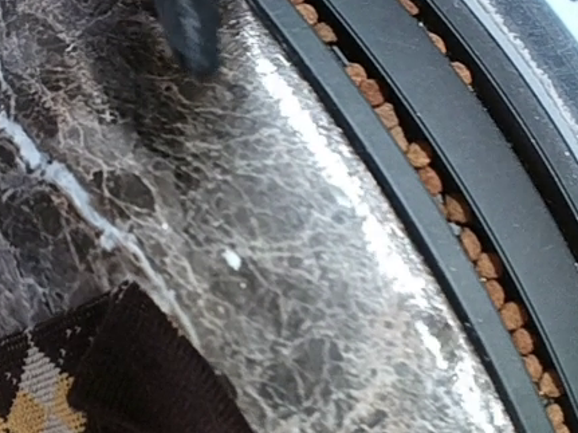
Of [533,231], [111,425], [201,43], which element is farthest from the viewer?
[533,231]

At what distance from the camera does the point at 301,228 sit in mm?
114

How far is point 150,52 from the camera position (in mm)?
122

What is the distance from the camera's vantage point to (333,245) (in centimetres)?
11.4

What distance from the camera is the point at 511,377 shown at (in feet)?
0.36

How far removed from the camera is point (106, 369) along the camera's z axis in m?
0.10

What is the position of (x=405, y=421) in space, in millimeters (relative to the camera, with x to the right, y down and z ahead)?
(31, 51, 106)

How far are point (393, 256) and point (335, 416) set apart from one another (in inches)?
1.67

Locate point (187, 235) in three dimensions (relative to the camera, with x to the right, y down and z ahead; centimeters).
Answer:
(-2.5, 0.5, 11.3)

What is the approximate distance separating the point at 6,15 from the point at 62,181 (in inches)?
2.68

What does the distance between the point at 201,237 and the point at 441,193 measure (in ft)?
0.22

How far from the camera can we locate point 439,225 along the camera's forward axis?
11.6 cm

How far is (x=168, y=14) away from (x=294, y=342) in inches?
3.10

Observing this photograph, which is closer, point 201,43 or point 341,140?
point 201,43

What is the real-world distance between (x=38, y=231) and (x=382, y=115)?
3.97 inches

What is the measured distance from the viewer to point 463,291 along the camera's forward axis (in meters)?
0.11

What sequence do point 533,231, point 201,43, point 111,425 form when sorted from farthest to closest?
point 533,231
point 111,425
point 201,43

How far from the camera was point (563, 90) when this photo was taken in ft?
0.40

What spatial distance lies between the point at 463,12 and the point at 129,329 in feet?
0.43

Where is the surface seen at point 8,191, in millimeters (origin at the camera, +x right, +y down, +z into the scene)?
(-79, -8, 113)

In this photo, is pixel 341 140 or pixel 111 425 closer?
pixel 111 425

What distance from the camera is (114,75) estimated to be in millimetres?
120
